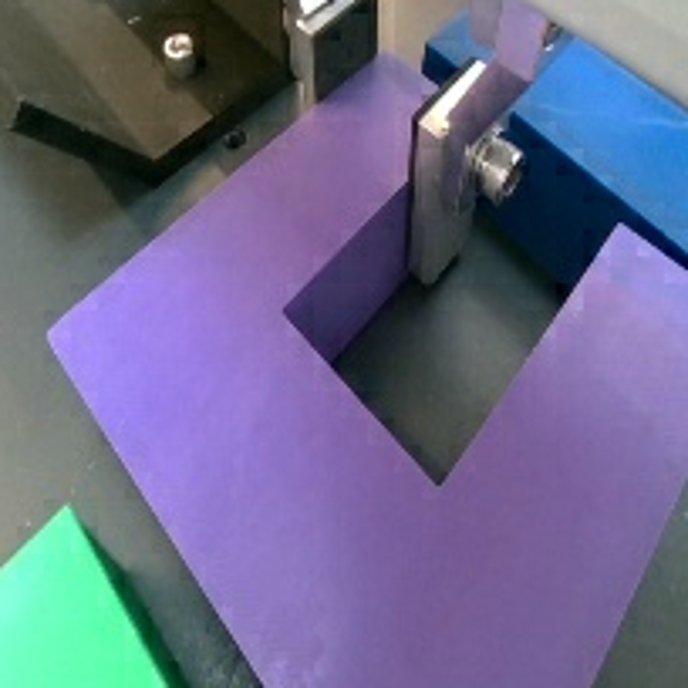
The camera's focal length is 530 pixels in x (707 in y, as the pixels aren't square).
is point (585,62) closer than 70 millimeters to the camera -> no
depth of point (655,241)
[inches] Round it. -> approx. 5 inches
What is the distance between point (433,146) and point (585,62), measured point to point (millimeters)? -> approx. 56 millimeters
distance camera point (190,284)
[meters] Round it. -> approx. 0.12 meters
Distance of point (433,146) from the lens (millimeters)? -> approx. 121 millimeters
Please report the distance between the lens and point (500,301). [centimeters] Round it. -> approx. 14 centimeters
